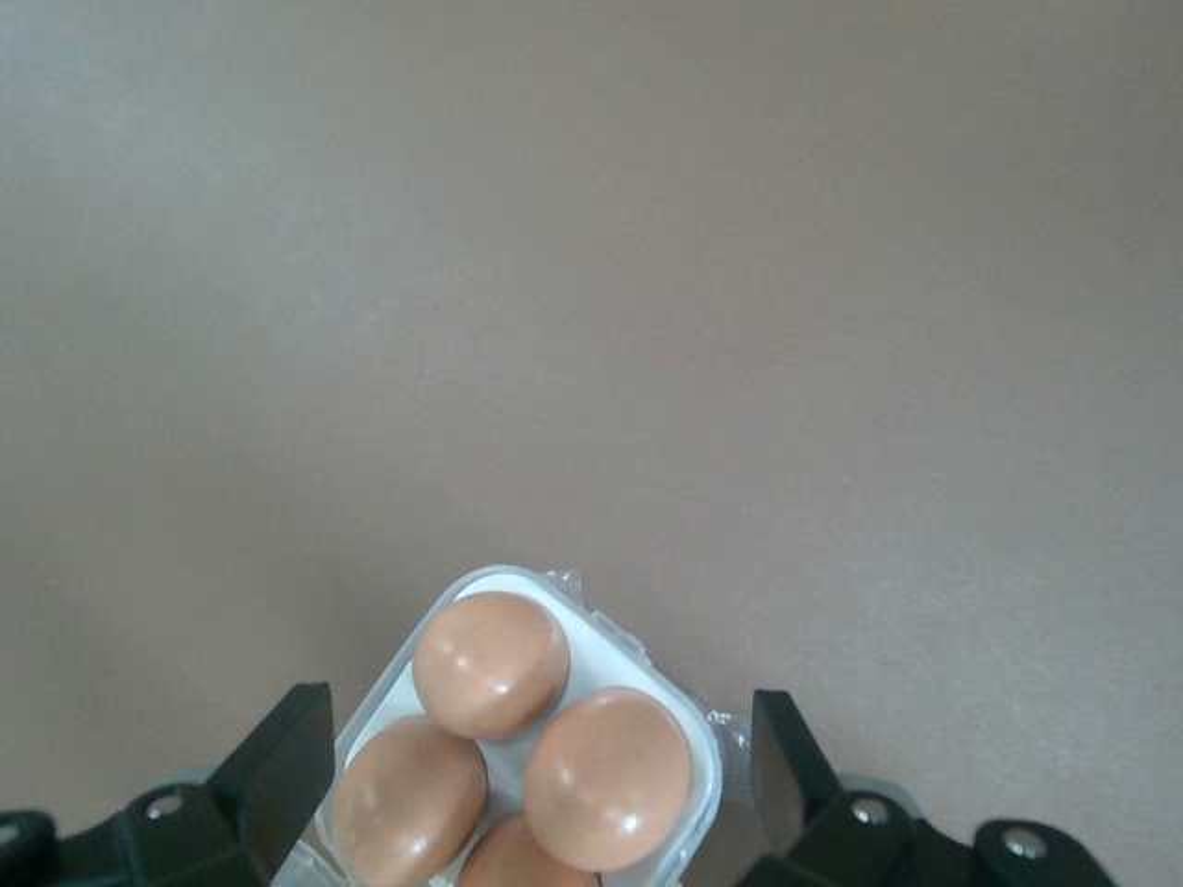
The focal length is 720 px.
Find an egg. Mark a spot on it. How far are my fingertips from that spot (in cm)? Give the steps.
Where the fingertips would meet: pixel (548, 706), depth ~ 16.4 cm
Egg: pixel (610, 767), depth ~ 18.1 cm
Forward = object depth - fingertip depth = 18.1 - 16.4 = 1.7 cm
Right of the fingertips ~ 1.5 cm
Down from the fingertips ~ 2.2 cm
Distance = sqrt(forward**2 + right**2 + down**2) = sqrt(1.7**2 + 1.5**2 + 2.2**2) = 3.2 cm
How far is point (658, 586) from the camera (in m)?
0.25
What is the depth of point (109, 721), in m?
0.28
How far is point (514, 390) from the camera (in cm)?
28.6
